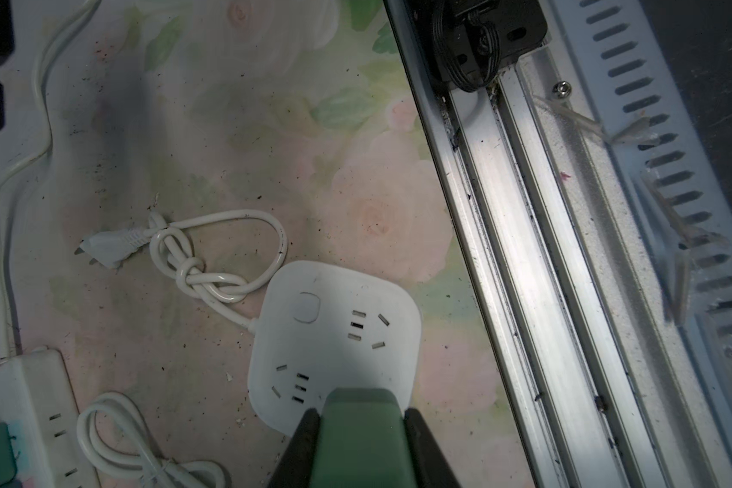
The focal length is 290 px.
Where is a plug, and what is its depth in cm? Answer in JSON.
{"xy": [109, 246], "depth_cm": 22.5}
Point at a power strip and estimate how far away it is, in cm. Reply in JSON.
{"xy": [24, 396], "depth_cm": 22.3}
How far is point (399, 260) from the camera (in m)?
0.19
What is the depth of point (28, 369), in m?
0.23
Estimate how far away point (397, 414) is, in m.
0.09
